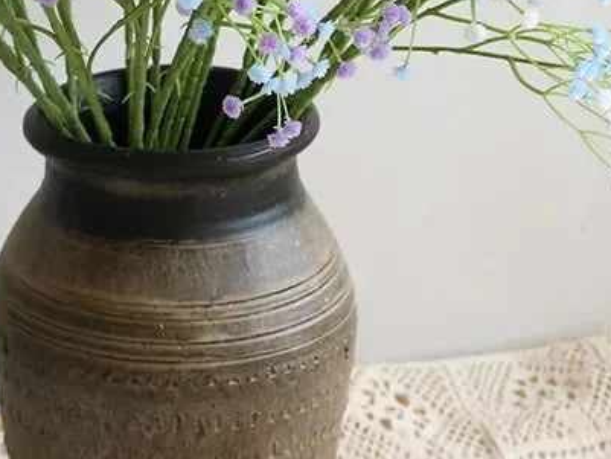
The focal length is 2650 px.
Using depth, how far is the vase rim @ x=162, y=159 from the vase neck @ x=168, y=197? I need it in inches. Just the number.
0.8

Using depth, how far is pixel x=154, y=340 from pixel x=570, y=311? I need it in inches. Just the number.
16.9

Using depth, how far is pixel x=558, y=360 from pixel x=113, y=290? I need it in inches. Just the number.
16.0

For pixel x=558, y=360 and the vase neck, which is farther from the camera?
pixel x=558, y=360

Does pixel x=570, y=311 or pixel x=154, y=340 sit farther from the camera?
pixel x=570, y=311

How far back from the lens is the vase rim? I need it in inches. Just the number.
42.5

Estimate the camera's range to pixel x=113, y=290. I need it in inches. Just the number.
43.0

